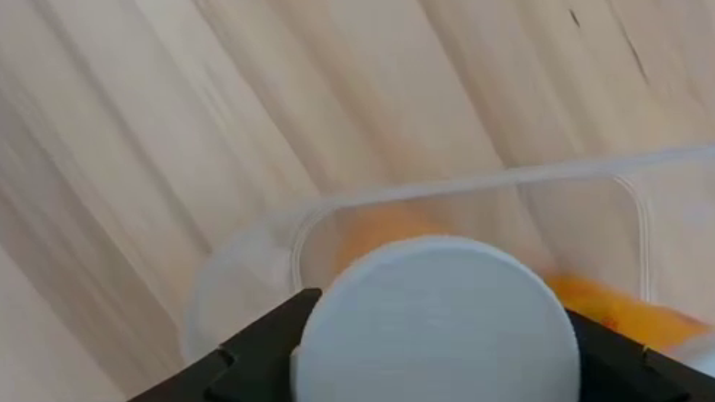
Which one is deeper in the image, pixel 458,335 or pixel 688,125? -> Pixel 688,125 lies farther out.
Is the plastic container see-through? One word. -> Yes
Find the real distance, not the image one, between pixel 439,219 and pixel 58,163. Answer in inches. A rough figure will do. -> Estimated: 5 inches.
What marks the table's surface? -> It has diagonal wood grain streaks in lighter and darker tan.
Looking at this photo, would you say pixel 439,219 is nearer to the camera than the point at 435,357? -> nope
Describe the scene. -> A rounded, pale grey-white object fills the bottom center, with black gripper parts on both sides. Behind it, a clear plastic container with something orange in it rests on a light wooden surface.
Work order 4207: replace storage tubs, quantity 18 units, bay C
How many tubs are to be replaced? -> The work order calls for 18 units.
